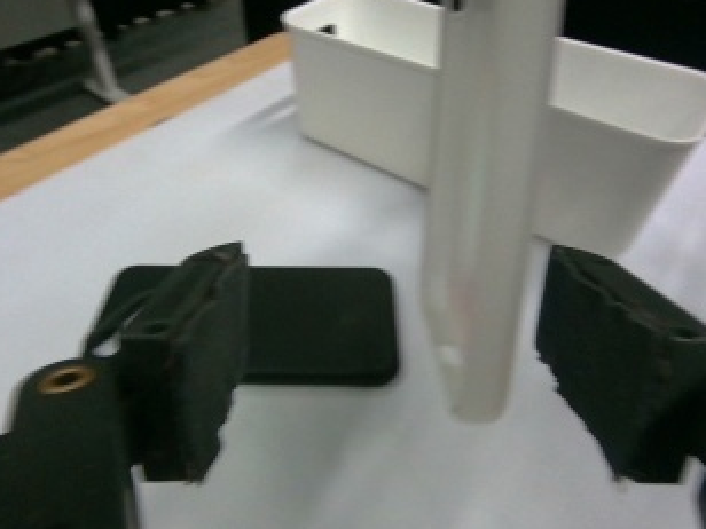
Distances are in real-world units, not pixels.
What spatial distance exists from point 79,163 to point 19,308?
14.7 cm

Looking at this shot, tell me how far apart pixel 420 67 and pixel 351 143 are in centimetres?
9.2

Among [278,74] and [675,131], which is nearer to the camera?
[675,131]

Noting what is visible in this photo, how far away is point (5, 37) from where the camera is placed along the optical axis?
1.430m

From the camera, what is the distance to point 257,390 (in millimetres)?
251

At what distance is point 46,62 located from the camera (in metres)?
1.901

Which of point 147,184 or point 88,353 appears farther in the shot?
point 147,184

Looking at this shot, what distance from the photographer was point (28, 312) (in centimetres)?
28.1

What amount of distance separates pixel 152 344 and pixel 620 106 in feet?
1.176

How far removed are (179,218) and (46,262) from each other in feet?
0.281

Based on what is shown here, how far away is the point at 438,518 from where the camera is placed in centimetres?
21.1

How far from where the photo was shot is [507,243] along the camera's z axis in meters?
0.082

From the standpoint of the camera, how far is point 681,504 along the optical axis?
0.217 metres

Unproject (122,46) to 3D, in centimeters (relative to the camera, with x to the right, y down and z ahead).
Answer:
(-95.1, -90.0, 203.2)

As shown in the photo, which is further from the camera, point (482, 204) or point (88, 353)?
point (88, 353)

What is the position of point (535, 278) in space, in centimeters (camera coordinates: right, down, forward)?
(11.2, 0.8, 30.8)

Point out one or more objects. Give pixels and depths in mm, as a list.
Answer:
- flat black slab (322, 326): 268 mm
- case (482, 195): 81 mm

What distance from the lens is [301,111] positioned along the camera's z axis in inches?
15.49
